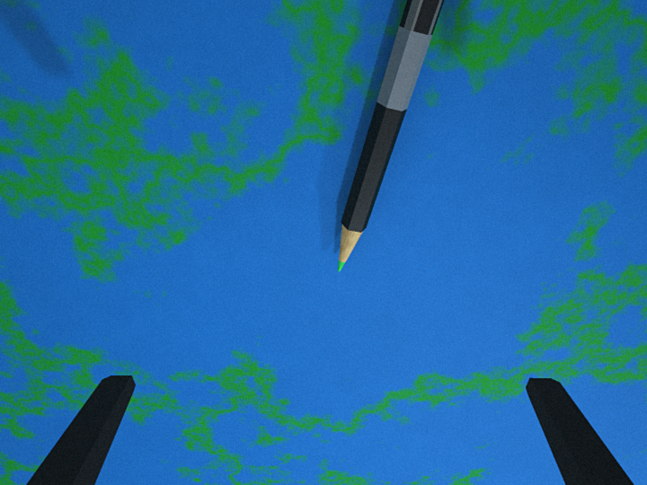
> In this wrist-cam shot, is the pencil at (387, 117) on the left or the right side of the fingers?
right
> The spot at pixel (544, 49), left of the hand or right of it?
right
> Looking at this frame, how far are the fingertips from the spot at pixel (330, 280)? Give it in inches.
about 2.4 in
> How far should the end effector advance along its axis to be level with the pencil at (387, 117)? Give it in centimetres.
about 5.0 cm
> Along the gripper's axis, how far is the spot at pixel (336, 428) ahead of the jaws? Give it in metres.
about 0.061 m
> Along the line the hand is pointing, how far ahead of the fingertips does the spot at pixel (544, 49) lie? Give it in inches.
about 2.4 in
